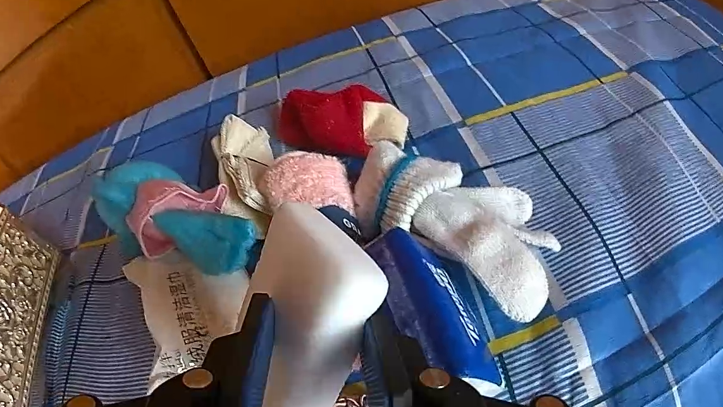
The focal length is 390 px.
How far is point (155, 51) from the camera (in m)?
0.441
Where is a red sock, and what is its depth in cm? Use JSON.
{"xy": [329, 119], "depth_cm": 26.6}
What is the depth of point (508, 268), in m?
0.154
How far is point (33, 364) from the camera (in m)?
0.201
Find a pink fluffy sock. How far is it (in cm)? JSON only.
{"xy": [304, 180], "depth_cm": 21.5}
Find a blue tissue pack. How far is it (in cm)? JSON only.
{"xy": [443, 309], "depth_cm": 13.2}
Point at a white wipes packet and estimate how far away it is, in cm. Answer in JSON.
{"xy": [190, 309], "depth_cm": 19.5}
